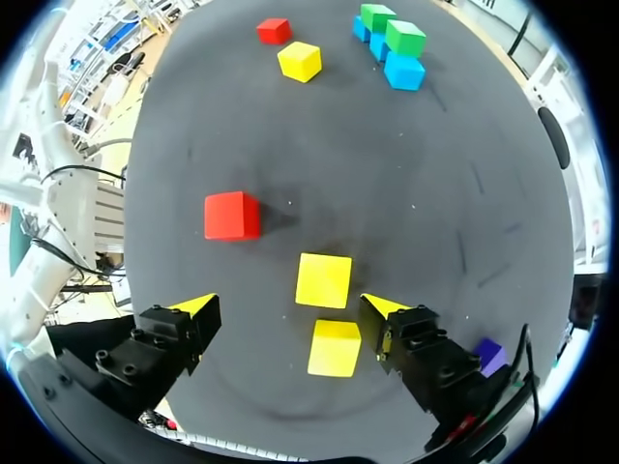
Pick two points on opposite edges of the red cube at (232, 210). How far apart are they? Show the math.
Actual size ≈ 3.1 cm
Edge pixels: (232, 192), (232, 240)
Size in the image = 240 - 192 = 48 px
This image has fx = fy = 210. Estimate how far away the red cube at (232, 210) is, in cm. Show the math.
Distance = focal length · actual size / size in the image = 210 · 3.1 / 48 = 13.6 cm
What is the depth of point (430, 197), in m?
0.136
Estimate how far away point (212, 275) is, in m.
0.157
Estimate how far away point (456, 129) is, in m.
0.137
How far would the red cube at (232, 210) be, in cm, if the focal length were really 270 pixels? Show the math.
Distance = focal length · actual size / size in the image = 270 · 3.1 / 48 = 17.4 cm
